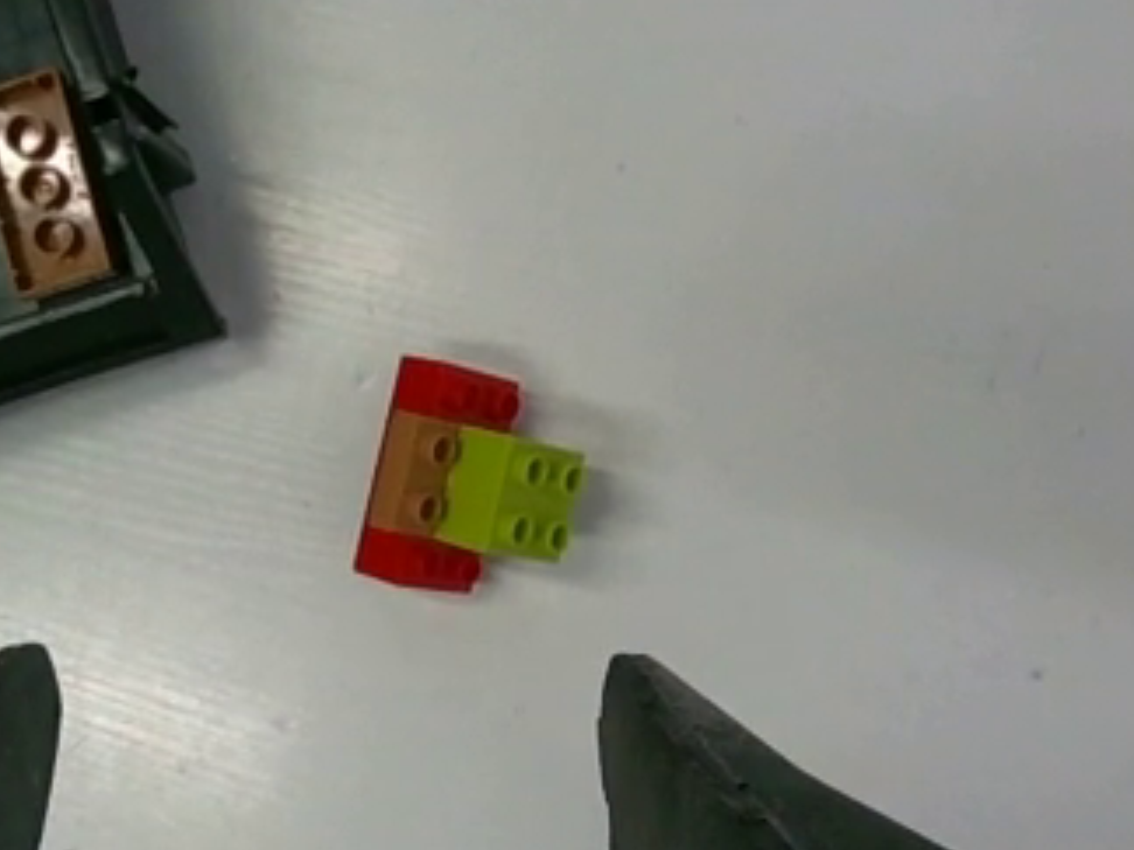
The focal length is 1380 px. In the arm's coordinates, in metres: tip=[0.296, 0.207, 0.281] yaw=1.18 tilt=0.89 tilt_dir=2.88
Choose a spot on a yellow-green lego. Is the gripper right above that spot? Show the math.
Yellow-green lego: pixel (509, 494)
Spot straight below the gripper: (506, 577)
Gap right in the picture ~ 0.004 m
Gap up in the picture ~ 0.023 m
Picture right, in the arm's axes = (cos(yaw), sin(yaw)) = (cos(1.18), sin(1.18)) = (0.381, 0.925)
Picture up, in the arm's axes = (-sin(yaw), cos(yaw)) = (-0.925, 0.381)
Move = gap right * picture right + gap up * picture up = 0.004 * (0.381, 0.925) + 0.023 * (-0.925, 0.381) = (-0.020, 0.012) m
Target = tip + move = (0.296, 0.207) + (-0.020, 0.012) = (0.276, 0.219) m
Length of the move = sqrt((-0.020)**2 + 0.012**2) = 0.023 m
Lined up (within 0.02 m)? 0.023 >= 0.02, so no
